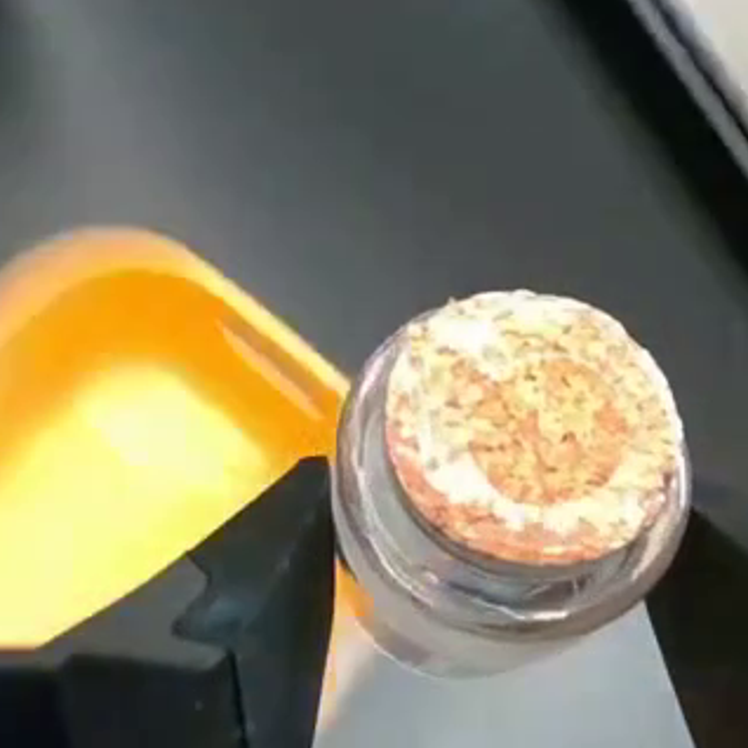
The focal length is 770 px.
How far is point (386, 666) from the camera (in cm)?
23.2
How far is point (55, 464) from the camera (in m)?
0.219
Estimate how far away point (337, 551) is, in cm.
9.0
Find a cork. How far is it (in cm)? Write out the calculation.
Pixel: (535, 429)
Endpoints: (386, 429), (680, 429)
Size in the image = 680 − 386 = 294 px
Physical size ≈ 3.1 cm
Depth = focal length × physical size / size in the image = 770 × 3.1 / 294 = 8.1 cm
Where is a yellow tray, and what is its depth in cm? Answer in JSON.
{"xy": [111, 398], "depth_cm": 22.6}
